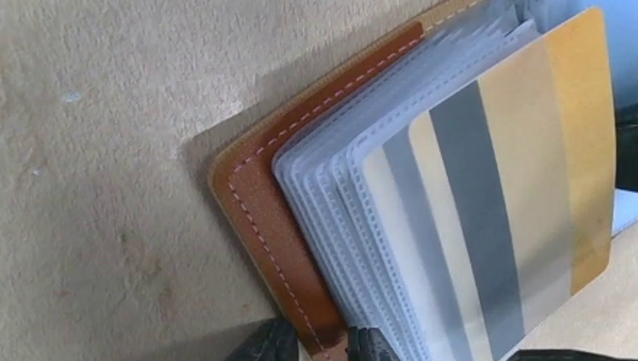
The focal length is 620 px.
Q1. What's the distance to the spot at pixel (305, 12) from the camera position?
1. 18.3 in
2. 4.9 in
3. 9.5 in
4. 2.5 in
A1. 2

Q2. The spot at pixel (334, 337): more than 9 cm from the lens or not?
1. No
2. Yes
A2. 2

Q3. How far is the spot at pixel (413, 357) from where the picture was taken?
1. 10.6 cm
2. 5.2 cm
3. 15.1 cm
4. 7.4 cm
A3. 3

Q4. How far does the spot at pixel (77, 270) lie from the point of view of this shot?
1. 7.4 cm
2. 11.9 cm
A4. 2

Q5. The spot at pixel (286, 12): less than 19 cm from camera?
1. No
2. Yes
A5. 2

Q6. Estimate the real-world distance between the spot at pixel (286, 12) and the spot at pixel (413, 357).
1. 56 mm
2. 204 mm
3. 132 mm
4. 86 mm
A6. 4

